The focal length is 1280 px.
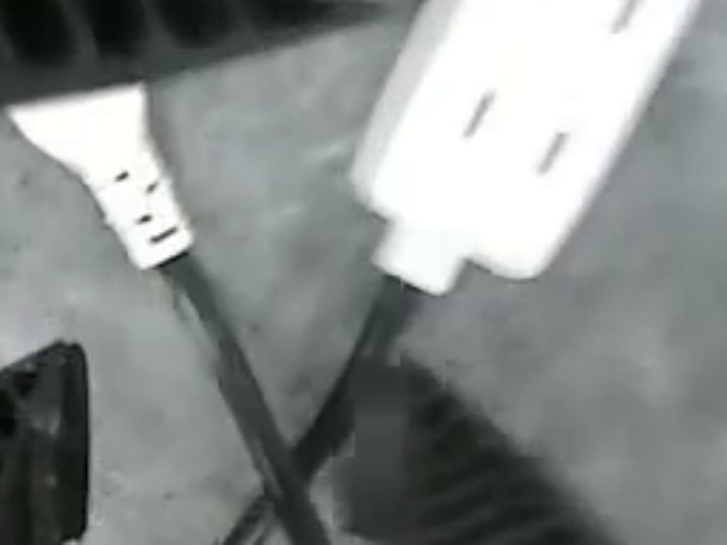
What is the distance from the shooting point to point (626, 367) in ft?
0.697

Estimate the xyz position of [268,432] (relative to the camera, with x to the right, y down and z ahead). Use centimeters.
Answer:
(-1.5, 2.5, 19.8)

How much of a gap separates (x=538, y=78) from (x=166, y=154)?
2.12 inches

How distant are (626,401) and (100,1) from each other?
16.3 cm

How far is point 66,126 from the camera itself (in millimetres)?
180

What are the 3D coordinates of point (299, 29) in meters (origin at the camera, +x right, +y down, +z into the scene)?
(-0.004, -0.014, 0.071)

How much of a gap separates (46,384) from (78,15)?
0.064m

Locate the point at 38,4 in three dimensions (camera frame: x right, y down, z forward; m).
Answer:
(-0.016, -0.013, 0.062)

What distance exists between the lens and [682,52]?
0.204 metres

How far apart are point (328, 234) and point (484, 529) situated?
0.301 feet

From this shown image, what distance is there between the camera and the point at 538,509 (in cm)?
11.1

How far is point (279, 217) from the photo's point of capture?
19.2 cm

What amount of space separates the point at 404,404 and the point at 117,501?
0.085 metres

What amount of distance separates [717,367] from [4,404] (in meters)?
0.134

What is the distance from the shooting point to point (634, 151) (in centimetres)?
20.5

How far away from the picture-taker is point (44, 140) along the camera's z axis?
7.06 inches

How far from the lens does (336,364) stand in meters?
0.199

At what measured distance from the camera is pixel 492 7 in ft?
0.580
